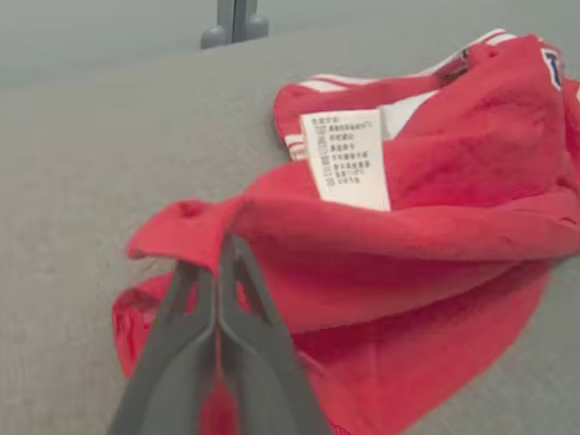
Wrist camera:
Q1. Measure the straight-line distance from the spot at (408,296) to the spot at (19,231). Answer in inches. Round it.
A1. approx. 8 inches

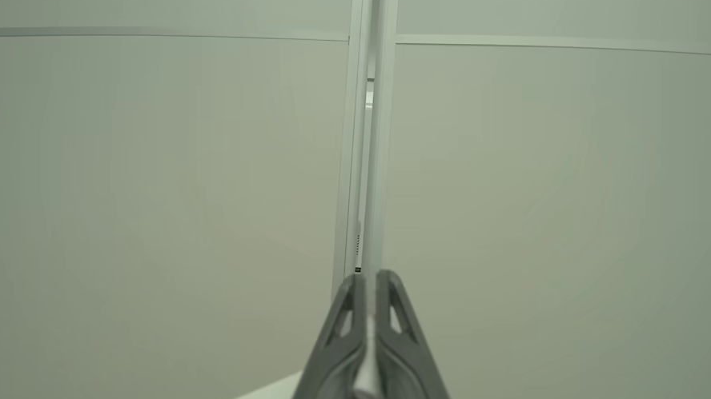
Q2. Measure the straight-line distance from the spot at (210,223) to the spot at (648,55). Answer in inches. Round it.
A2. approx. 30 inches

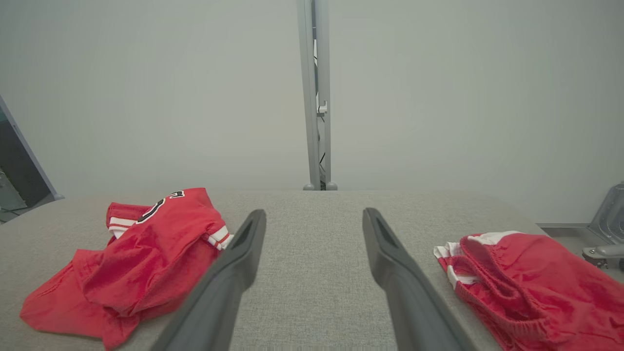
Q3. Measure the straight-line distance from the spot at (306,43) to the spot at (413,269). Answer in inches. Round it.
A3. approx. 27 inches

